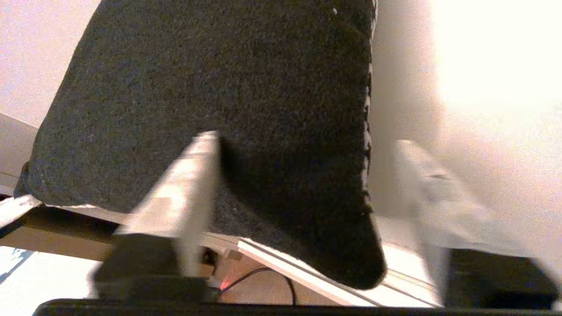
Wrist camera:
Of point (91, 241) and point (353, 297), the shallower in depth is point (353, 297).
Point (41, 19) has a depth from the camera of 450mm.
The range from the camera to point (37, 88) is 461mm.
